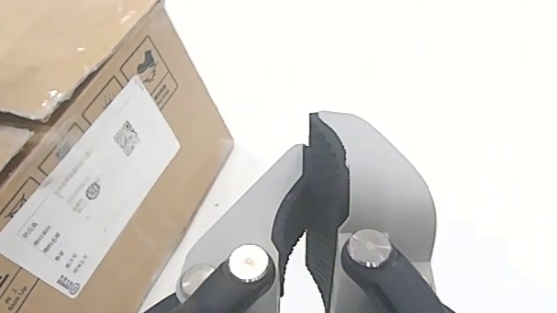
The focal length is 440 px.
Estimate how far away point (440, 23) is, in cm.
45.9
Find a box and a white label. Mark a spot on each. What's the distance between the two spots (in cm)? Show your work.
Box: pixel (59, 149), depth: about 25.1 cm
White label: pixel (62, 233), depth: about 26.5 cm
Difference in the image plane: about 5.1 cm
Depth difference = 26.5 - 25.1 = 1.4 cm
Distance = sqrt(difference in the image plane^2 + depth difference^2) = sqrt(5.1^2 + 1.4^2) = 5.3 cm
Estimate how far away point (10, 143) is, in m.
0.23
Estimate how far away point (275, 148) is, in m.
0.41
